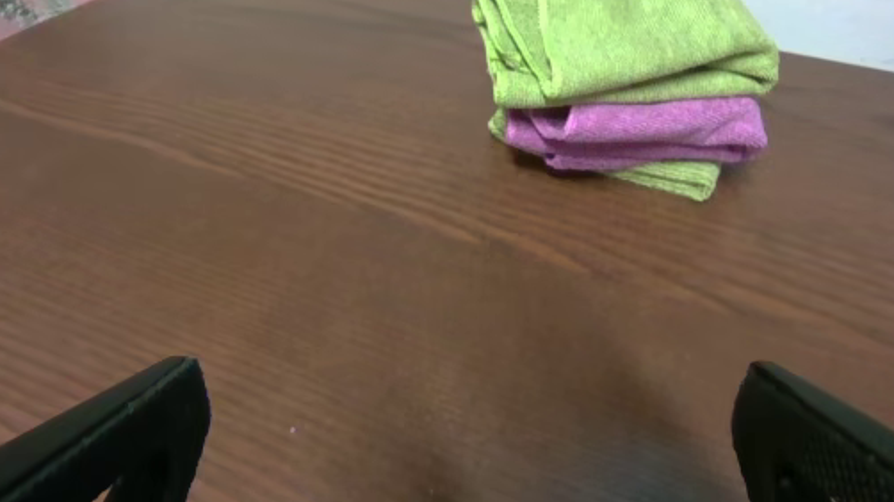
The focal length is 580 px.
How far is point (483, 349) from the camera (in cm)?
27.6
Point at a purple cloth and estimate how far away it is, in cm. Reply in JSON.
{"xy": [649, 130], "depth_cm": 32.5}
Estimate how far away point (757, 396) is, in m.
0.089
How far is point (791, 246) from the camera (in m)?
0.341
